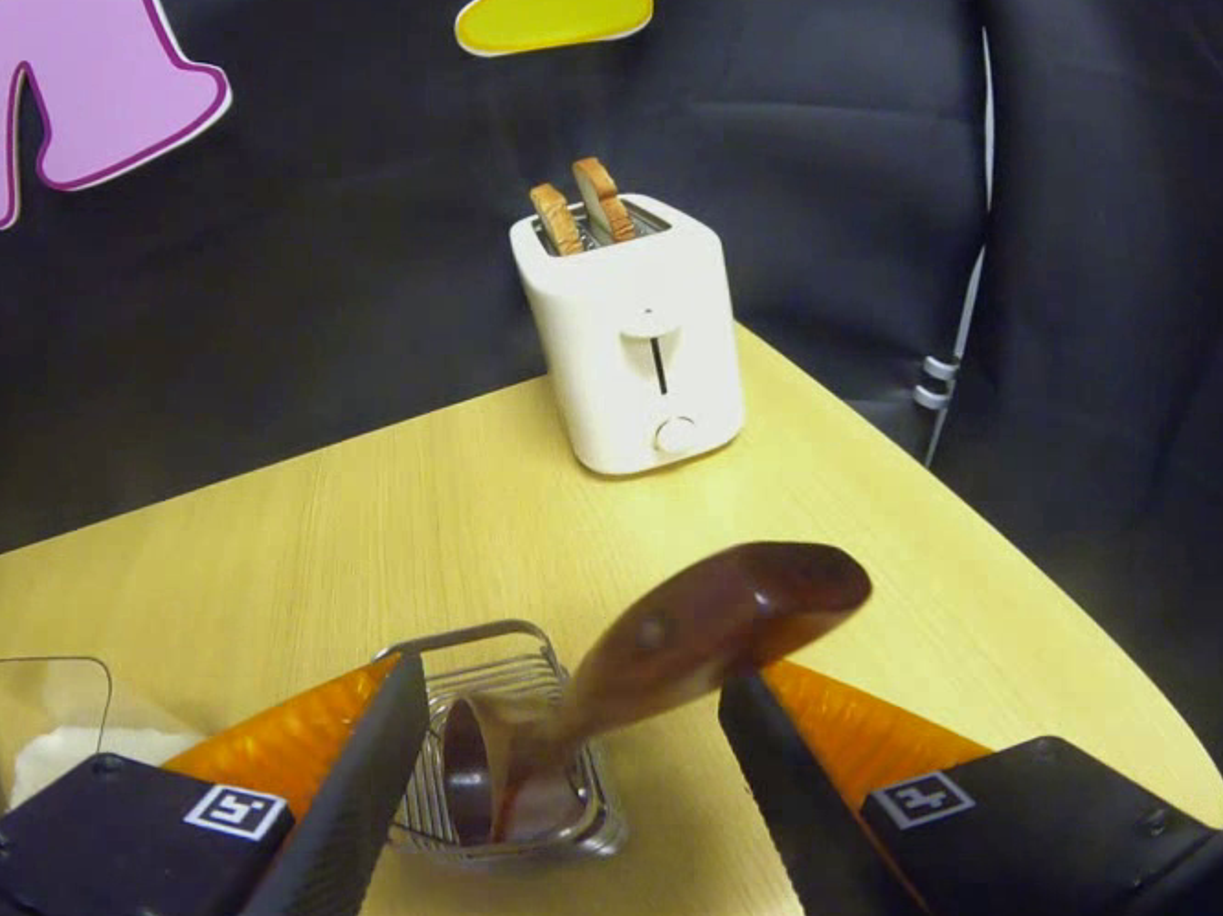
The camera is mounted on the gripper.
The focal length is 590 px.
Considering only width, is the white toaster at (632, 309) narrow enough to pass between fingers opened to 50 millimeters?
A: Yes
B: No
B: No
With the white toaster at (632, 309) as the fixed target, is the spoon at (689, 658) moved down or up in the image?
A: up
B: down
A: up
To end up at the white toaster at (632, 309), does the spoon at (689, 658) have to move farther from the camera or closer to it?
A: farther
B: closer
A: farther
